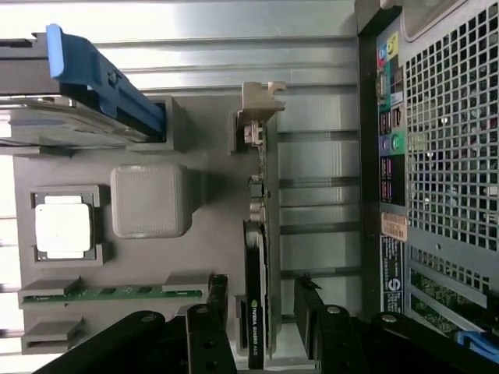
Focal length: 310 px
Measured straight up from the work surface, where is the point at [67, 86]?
about 6.2 inches
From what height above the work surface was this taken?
about 10.4 inches
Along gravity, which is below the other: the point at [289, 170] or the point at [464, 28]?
the point at [289, 170]
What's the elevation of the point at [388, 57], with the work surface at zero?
about 1.4 inches
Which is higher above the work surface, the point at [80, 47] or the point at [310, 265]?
the point at [80, 47]
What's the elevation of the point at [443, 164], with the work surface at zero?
about 3.7 inches
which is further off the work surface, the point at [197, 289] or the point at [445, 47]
the point at [445, 47]
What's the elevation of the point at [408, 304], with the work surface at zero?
about 0.9 inches
